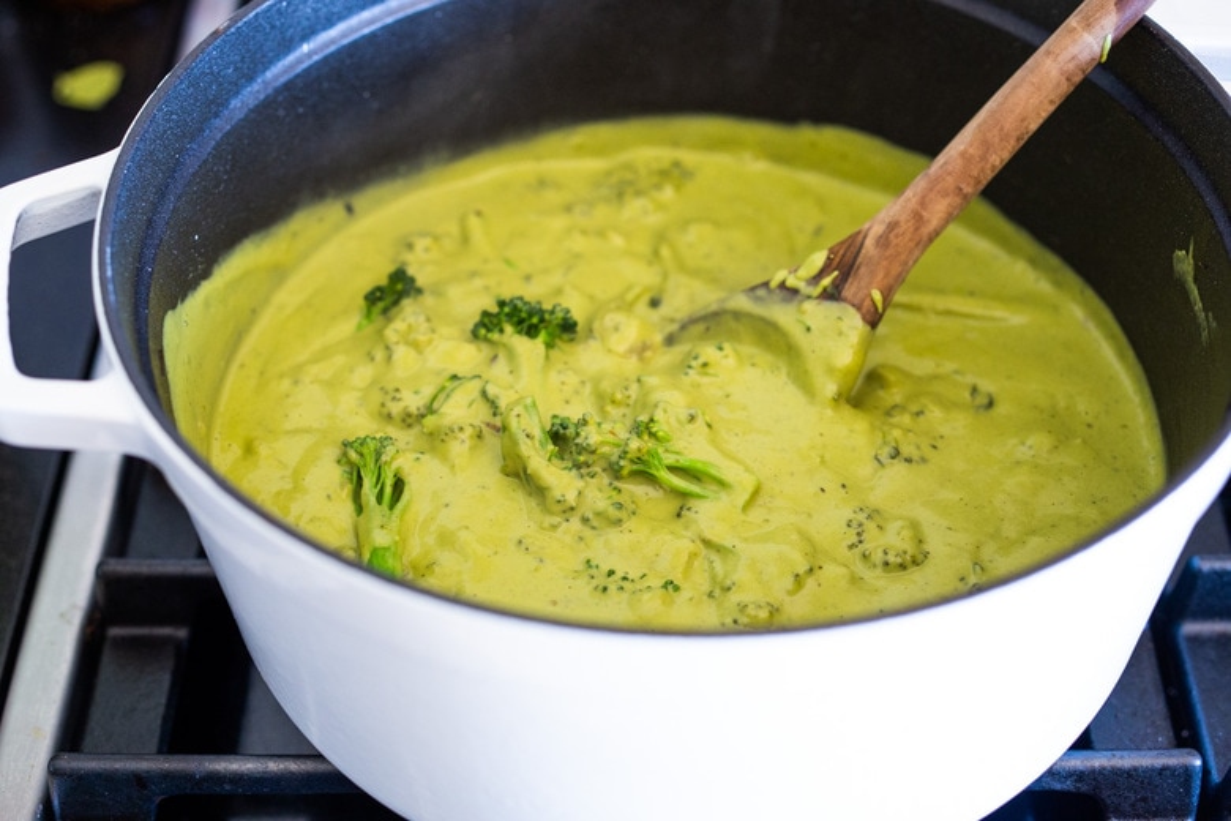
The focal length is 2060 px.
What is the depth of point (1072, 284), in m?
0.53
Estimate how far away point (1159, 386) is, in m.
0.50
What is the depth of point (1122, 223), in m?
0.50
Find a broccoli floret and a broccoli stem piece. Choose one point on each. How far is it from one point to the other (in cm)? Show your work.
Broccoli floret: at (633, 453), depth ≈ 45.1 cm
Broccoli stem piece: at (376, 499), depth ≈ 45.1 cm
Offset across the image ≈ 5.7 cm
Depth offset = 45.1 - 45.1 = 0.0 cm
Distance = sqrt(offset across the image^2 + depth offset^2) = sqrt(5.7^2 + 0.0^2) = 5.7 cm
